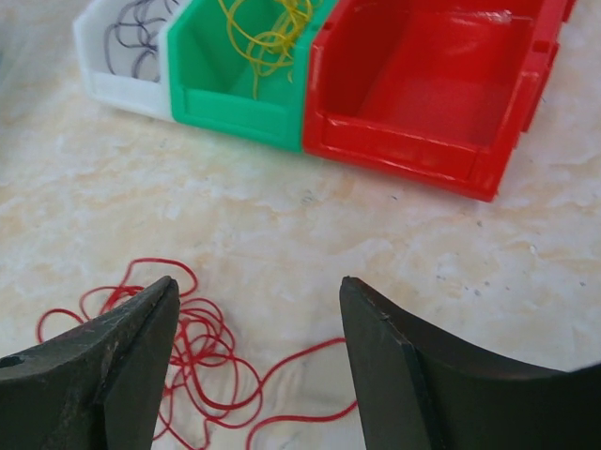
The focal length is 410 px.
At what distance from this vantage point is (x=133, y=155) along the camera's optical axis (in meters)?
0.362

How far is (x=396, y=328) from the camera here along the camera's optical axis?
0.095 metres

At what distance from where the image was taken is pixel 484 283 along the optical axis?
0.760ft

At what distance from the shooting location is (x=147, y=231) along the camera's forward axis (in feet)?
1.037

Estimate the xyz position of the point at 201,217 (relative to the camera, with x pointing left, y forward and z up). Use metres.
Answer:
(0.076, 0.307, 0.005)

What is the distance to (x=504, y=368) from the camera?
0.225 feet

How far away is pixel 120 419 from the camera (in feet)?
0.287

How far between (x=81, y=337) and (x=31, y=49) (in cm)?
59.1

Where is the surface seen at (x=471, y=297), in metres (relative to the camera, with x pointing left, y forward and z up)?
(-0.094, 0.230, -0.040)

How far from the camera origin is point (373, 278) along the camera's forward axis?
0.820ft

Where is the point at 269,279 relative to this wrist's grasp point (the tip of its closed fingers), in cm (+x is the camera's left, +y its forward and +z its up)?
(0.6, 12.0, -1.5)

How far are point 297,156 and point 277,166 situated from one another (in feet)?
0.055

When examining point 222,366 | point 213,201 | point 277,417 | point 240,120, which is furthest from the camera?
point 213,201

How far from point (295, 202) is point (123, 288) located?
143 mm

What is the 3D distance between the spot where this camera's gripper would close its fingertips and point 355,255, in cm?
12.2

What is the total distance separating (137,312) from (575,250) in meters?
0.227

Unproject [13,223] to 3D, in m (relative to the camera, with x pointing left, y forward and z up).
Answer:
(0.274, 0.366, 0.001)

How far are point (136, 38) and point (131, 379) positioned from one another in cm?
37.4

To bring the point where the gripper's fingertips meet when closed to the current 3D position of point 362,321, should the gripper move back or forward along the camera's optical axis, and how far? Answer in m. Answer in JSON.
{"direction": "back", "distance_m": 0.028}

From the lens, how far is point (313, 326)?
9.69 inches

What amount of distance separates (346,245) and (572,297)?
0.401 feet

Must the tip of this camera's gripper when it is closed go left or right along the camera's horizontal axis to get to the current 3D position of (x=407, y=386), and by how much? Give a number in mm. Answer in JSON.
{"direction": "right", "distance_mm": 36}

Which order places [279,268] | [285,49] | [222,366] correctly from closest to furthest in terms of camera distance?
[222,366]
[279,268]
[285,49]

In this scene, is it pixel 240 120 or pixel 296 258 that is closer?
pixel 296 258

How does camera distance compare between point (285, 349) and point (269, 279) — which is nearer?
point (285, 349)

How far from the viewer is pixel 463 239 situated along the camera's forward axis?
0.808 ft

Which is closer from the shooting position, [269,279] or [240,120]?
[269,279]
